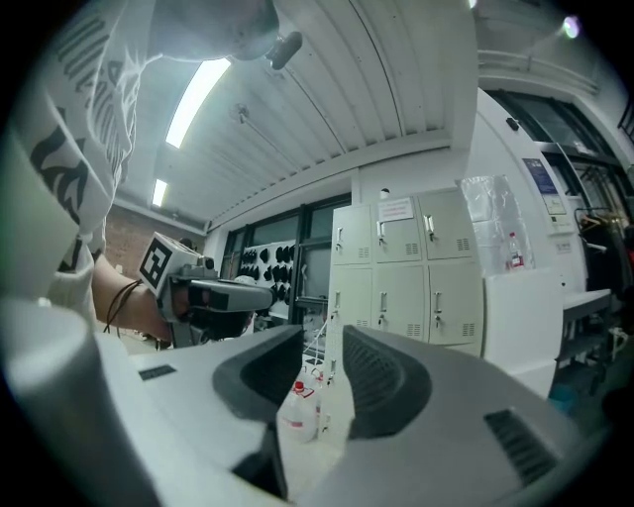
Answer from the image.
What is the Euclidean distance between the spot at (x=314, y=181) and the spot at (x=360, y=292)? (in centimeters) roughly 166.5 centimeters
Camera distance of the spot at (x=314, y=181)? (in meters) It's about 1.981 meters away.
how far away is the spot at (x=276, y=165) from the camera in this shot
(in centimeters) 197.3 centimeters.
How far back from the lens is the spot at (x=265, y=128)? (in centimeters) Its depth is about 136.4 centimeters.
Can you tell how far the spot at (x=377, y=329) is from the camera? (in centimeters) Roughly 76.0 centimeters from the viewpoint.
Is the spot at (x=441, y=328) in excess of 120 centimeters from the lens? nope
